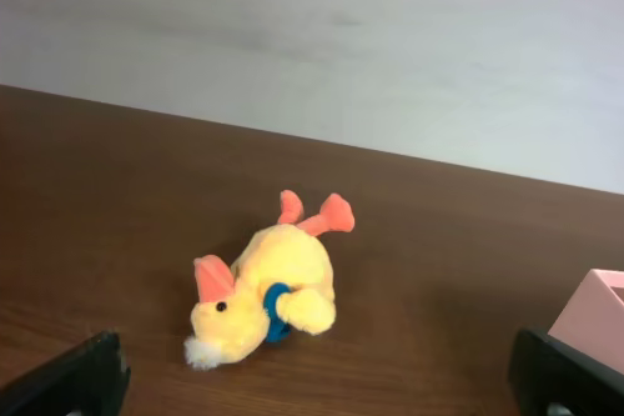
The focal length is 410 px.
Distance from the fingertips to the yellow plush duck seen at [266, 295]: 0.179m.
